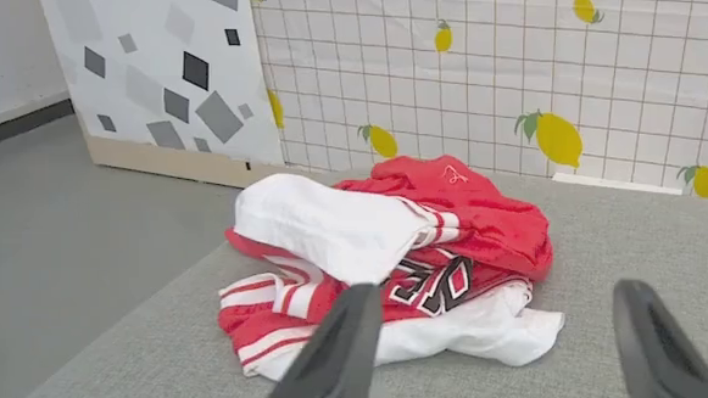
Find the depth of the spot at [583, 63].
A. 891 mm B. 1788 mm C. 1262 mm
A
At what distance from the camera does the spot at [461, 82] appear?
A. 1005 mm B. 257 mm C. 1988 mm D. 508 mm
A
Nearer to camera: the spot at [414, 385], or the spot at [401, 51]?
A. the spot at [401, 51] B. the spot at [414, 385]
B
